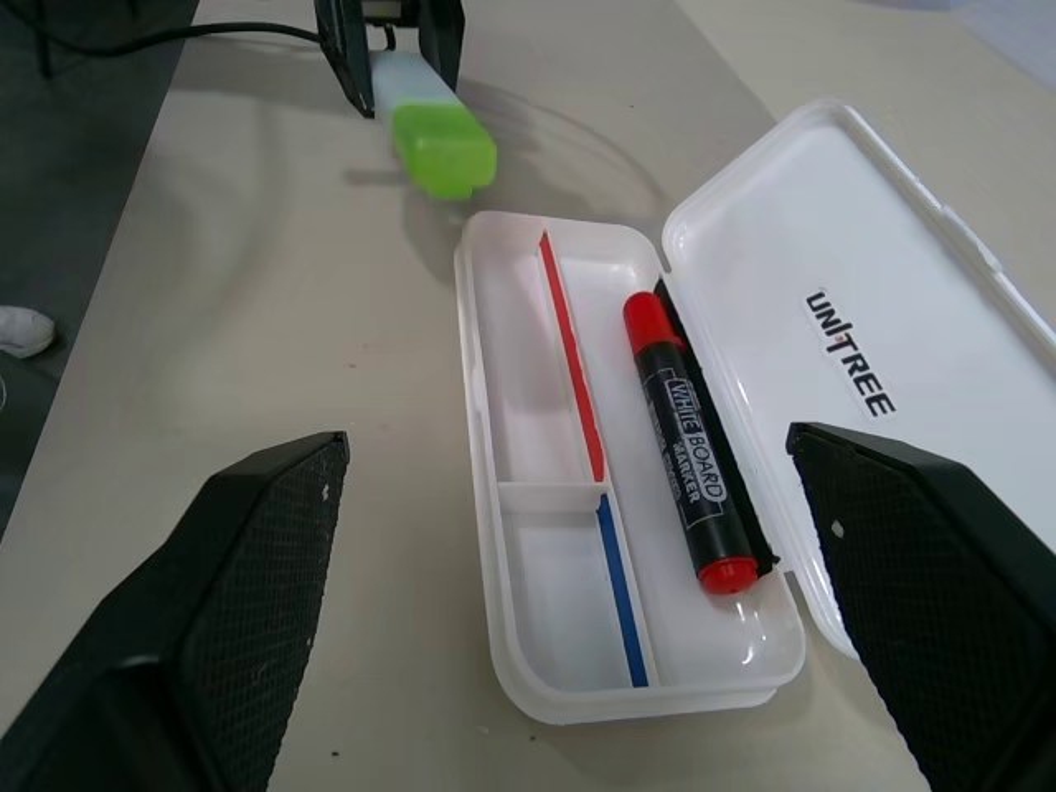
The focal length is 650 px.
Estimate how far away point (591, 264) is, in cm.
29.1
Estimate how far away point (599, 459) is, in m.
0.218
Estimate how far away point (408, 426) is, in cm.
22.9
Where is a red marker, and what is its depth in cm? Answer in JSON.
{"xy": [720, 551], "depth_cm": 19.9}
